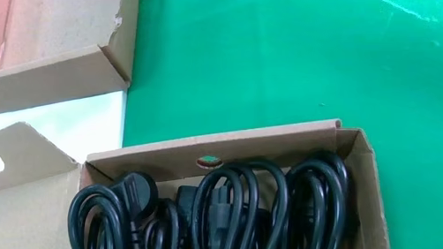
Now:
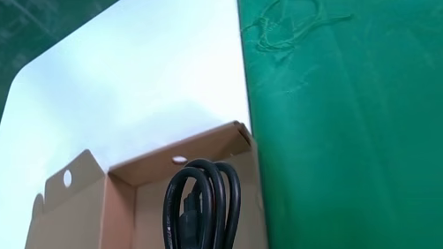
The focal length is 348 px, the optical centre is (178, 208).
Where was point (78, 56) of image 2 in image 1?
out of view
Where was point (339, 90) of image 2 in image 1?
out of view
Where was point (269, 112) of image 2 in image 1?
out of view
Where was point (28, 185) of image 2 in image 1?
out of view
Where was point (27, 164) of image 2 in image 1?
out of view
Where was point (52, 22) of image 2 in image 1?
out of view
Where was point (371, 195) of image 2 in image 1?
out of view
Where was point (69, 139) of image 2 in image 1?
out of view
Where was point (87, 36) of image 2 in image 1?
out of view
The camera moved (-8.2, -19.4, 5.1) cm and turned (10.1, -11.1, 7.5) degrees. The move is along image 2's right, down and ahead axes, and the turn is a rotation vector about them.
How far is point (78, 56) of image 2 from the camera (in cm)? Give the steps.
Same point in image 1: out of view, so can't triangulate
Estimated depth ≈ 63.9 cm
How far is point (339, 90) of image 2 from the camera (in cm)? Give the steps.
Same point in image 1: out of view, so can't triangulate
Estimated depth ≈ 35.2 cm
